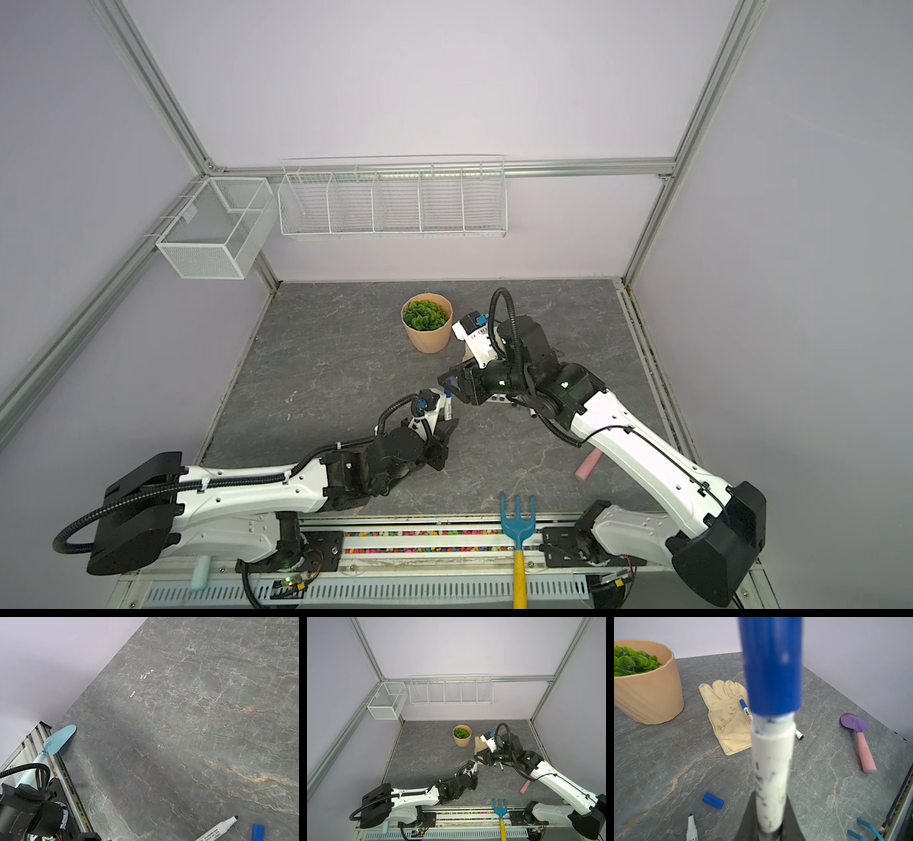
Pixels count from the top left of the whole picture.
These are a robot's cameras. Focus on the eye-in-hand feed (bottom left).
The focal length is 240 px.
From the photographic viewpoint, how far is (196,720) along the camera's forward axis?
440 mm

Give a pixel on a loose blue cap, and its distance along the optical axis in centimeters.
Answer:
(257,839), 29.9 centimeters

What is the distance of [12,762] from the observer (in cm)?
70.8

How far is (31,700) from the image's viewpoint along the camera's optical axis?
0.670m

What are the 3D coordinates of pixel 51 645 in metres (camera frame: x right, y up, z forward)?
(-0.245, 0.197, 0.623)

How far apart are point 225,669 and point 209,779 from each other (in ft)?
0.668

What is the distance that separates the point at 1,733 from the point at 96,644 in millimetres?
350

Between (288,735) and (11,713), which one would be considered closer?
(288,735)

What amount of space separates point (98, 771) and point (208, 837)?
0.884 feet

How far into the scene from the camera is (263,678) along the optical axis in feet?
1.328

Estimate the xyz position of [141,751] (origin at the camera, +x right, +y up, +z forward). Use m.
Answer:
(-0.014, -0.042, 0.476)

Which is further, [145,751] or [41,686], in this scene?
[41,686]

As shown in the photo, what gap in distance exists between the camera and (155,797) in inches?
16.39

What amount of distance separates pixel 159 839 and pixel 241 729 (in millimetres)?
210

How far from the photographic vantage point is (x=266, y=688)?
1.292ft

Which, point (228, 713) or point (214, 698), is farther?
point (214, 698)

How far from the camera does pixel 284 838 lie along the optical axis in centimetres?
29.3

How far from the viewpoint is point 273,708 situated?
0.373 meters
